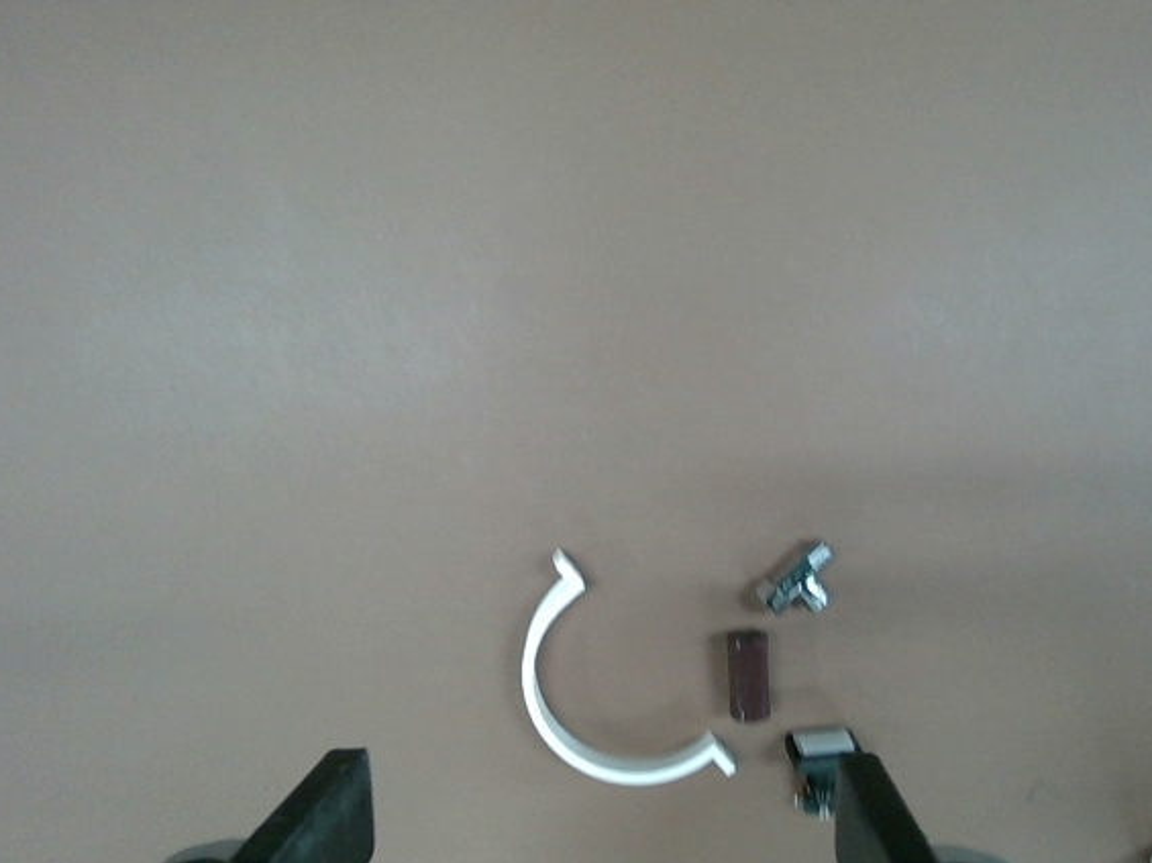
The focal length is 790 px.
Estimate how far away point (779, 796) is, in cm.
59.3
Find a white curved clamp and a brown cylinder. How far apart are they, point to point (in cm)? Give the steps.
White curved clamp: at (616, 770), depth ≈ 56.0 cm
Brown cylinder: at (749, 643), depth ≈ 55.0 cm
Gap in the image plane ≈ 13.1 cm
Depth gap = 56.0 - 55.0 = 1.0 cm
Total distance = sqrt(gap in the image plane^2 + depth gap^2) = sqrt(13.1^2 + 1.0^2) = 13.1 cm
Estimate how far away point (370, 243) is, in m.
0.519
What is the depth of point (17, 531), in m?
0.524
